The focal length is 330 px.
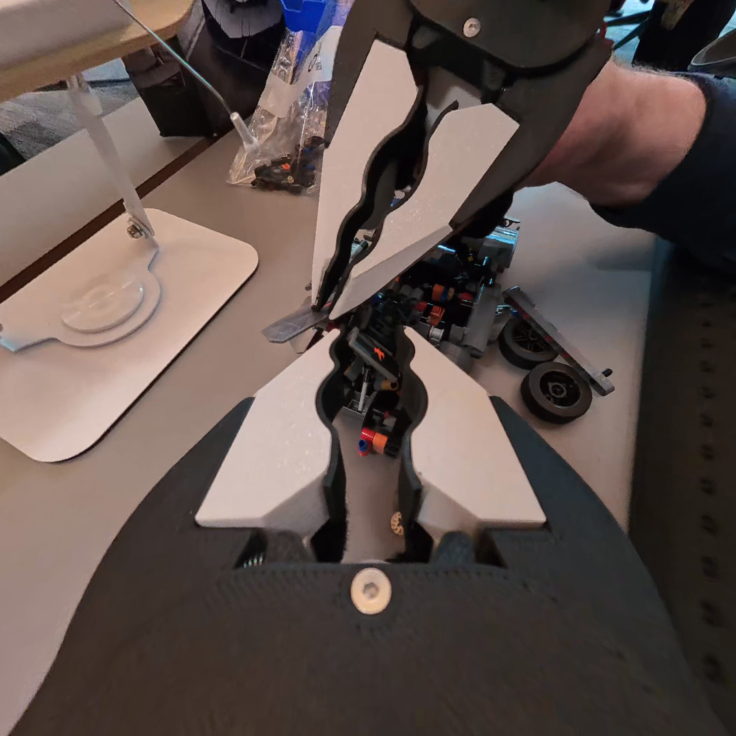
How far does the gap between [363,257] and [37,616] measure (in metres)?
0.254

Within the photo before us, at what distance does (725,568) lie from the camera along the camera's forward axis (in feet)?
0.537

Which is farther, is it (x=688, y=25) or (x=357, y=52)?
(x=688, y=25)

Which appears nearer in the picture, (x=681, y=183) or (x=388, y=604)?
(x=388, y=604)

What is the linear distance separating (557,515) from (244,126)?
0.255 m

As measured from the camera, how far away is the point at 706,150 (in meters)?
0.200

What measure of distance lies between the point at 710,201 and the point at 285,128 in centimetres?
38.3

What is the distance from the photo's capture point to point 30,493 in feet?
0.688

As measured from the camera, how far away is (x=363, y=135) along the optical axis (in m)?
0.126

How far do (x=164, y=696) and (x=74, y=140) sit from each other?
602 millimetres

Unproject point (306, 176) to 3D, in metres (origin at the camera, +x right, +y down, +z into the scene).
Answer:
(-0.067, -0.209, 0.354)

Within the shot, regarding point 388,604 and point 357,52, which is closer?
point 388,604

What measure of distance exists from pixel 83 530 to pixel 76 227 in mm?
301

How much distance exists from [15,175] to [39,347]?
0.915 feet

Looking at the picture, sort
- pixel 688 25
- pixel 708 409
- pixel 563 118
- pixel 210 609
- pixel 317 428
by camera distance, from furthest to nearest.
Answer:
1. pixel 688 25
2. pixel 708 409
3. pixel 563 118
4. pixel 317 428
5. pixel 210 609

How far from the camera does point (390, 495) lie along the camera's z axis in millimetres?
205

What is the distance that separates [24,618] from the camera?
0.586ft

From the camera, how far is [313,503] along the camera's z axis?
6.8 centimetres

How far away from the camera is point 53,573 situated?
0.618 feet

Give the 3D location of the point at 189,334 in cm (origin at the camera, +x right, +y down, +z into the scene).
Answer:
(-14.3, -2.7, 26.3)

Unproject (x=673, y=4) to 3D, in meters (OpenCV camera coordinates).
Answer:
(1.111, -1.326, 1.156)

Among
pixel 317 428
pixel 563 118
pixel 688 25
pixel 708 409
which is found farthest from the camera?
pixel 688 25

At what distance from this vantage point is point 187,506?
0.217 feet
